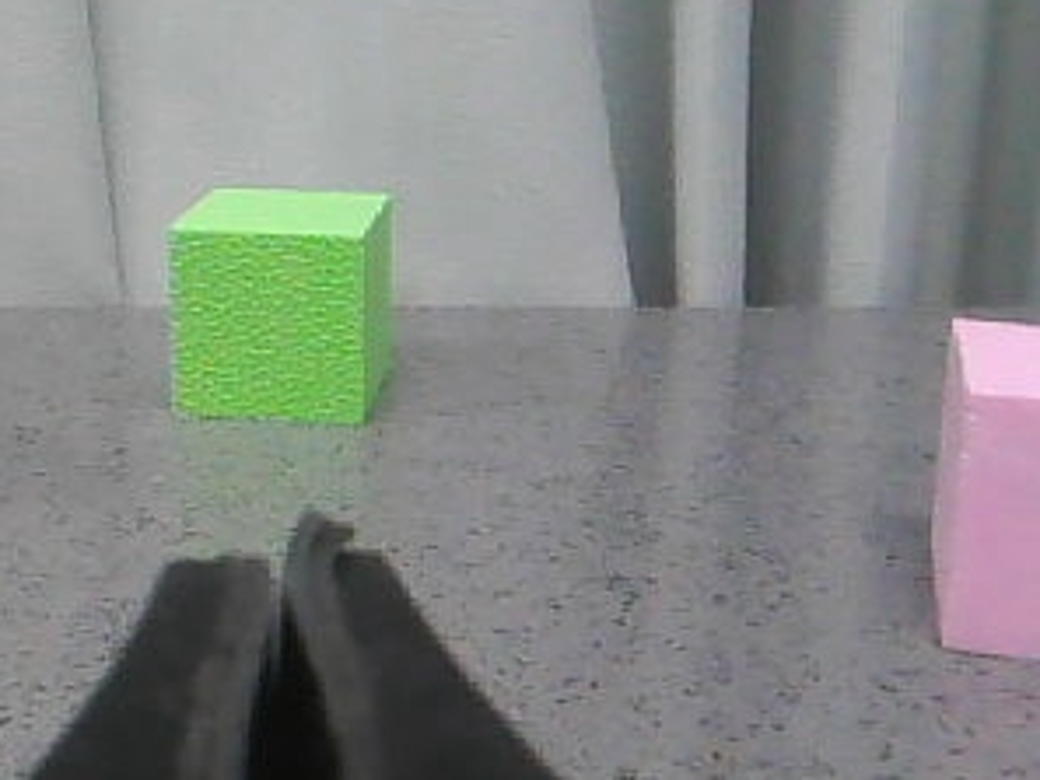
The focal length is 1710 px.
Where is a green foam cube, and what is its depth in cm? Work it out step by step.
Pixel: (281, 274)
Edges: (281, 190), (281, 417)
Apparent size = 417 − 190 = 227 px
Physical size ≈ 7.5 cm
Depth = focal length × physical size / apparent size = 1710 × 7.5 / 227 = 56.5 cm
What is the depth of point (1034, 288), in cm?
67.2
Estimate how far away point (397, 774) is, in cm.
8.7
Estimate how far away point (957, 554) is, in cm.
37.3
